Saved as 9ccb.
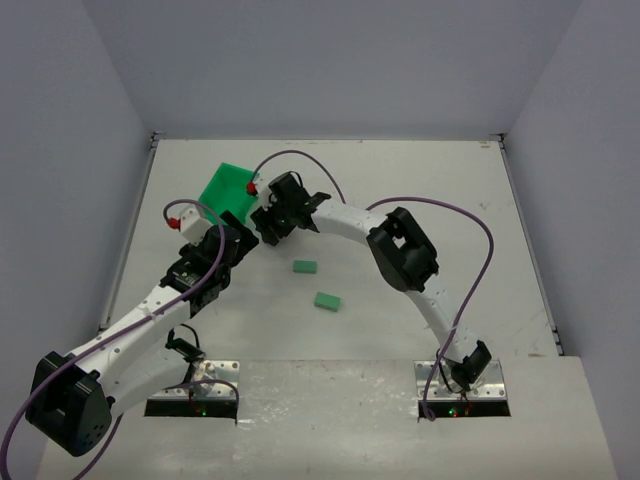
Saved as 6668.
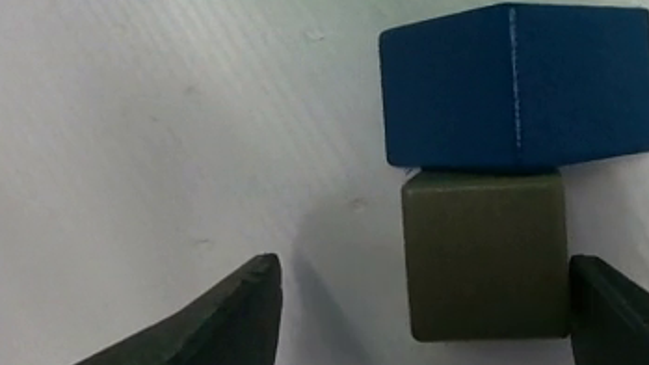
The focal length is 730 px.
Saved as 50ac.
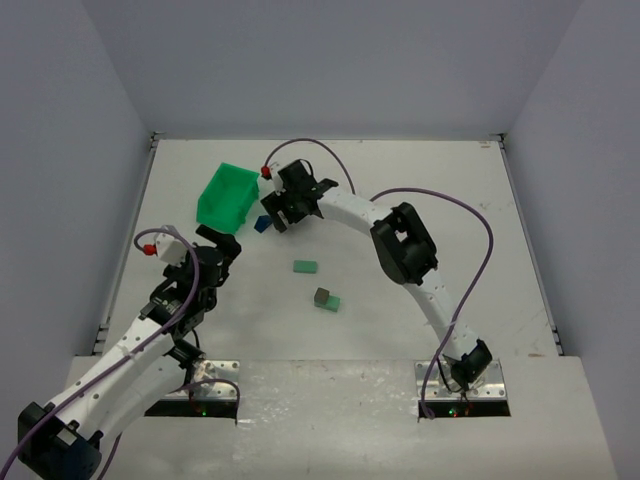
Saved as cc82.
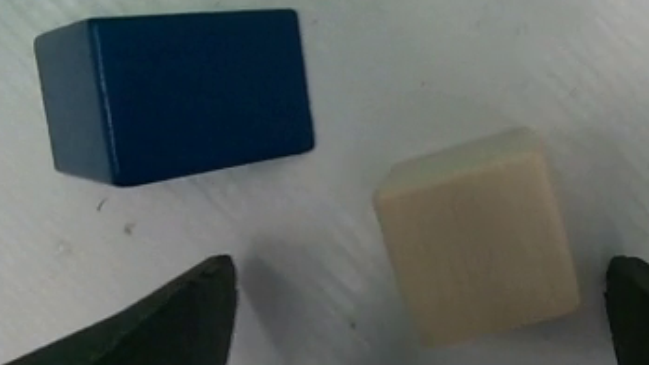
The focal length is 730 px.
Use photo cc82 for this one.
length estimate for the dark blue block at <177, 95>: 5.5 centimeters
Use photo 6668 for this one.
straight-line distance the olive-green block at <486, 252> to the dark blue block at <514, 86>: 3.0 centimeters
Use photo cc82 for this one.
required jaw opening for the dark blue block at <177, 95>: 3.0 centimeters
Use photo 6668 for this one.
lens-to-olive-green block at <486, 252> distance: 13.1 centimeters
